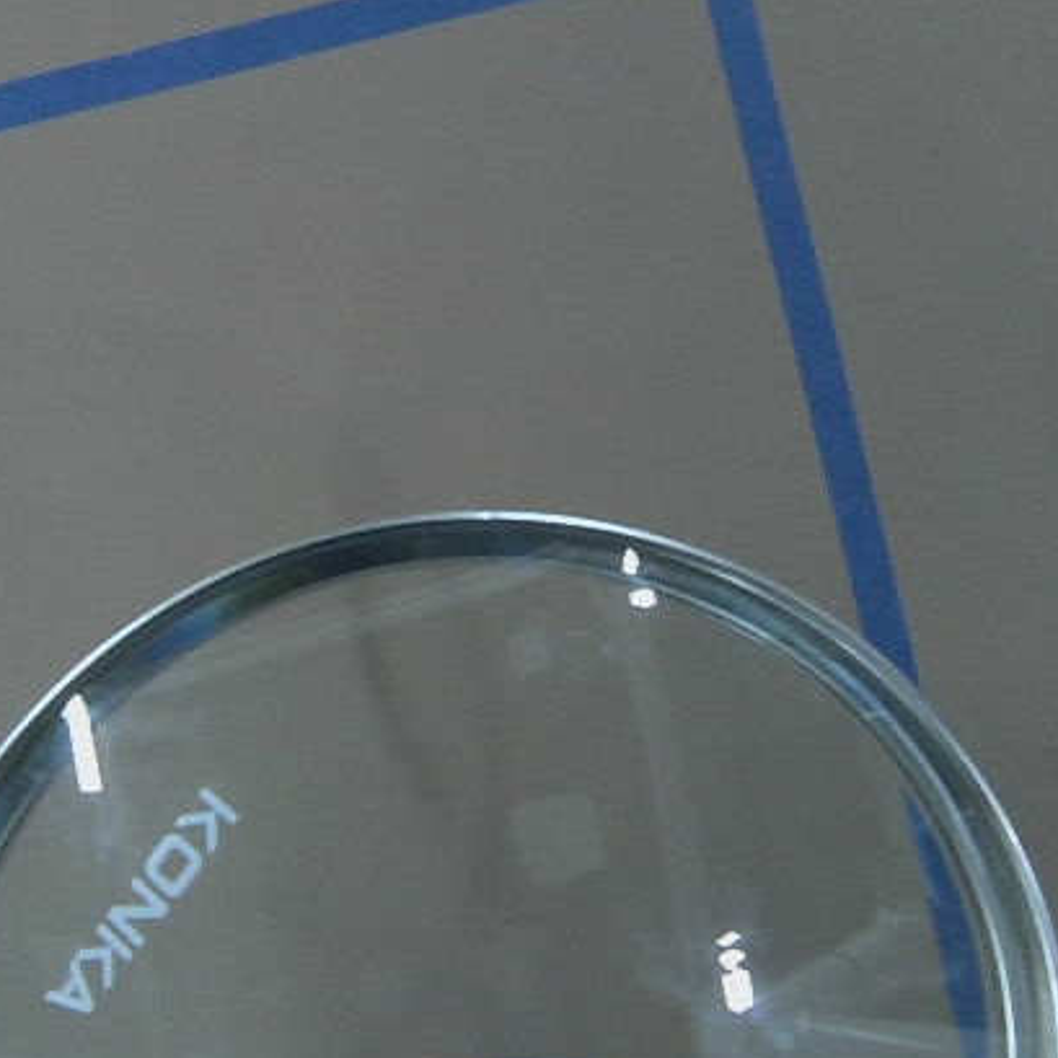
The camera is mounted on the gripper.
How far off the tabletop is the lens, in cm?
27.2

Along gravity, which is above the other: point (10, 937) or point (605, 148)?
point (10, 937)

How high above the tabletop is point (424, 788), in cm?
2.6

